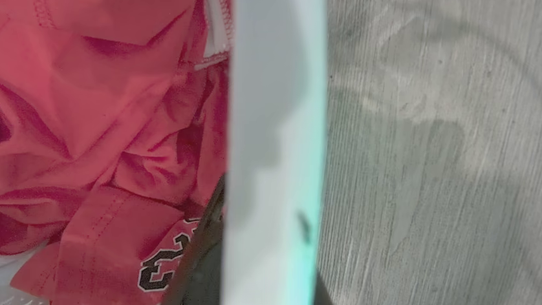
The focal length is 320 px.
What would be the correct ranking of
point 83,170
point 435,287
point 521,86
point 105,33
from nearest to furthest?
point 105,33, point 83,170, point 521,86, point 435,287

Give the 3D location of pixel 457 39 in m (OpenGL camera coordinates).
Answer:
(0.107, 0.065, -0.188)

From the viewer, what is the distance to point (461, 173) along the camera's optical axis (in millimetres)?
204

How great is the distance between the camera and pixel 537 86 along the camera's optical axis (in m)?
0.191

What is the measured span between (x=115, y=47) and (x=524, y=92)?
0.733 ft

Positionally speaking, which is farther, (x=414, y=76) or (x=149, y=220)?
(x=414, y=76)

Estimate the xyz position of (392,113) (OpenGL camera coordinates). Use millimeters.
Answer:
(73, 24, -199)

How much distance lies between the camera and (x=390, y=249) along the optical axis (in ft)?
0.712

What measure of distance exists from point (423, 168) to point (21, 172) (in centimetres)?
22.9

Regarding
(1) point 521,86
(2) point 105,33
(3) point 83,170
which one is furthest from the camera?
(1) point 521,86

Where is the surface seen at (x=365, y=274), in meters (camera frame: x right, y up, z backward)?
(0.061, -0.080, -0.222)

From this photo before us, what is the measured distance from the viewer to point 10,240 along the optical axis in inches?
7.17

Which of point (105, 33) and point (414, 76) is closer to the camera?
point (105, 33)

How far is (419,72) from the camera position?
0.193m

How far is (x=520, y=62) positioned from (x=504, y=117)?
3.3 cm

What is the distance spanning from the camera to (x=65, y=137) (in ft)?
0.491

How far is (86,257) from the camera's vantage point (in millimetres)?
163

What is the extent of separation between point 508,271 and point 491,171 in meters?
0.067

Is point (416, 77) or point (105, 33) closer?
point (105, 33)

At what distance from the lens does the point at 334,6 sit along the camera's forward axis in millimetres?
187

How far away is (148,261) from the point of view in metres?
0.165

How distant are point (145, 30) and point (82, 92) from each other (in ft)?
0.140

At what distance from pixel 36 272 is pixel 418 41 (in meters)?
0.260
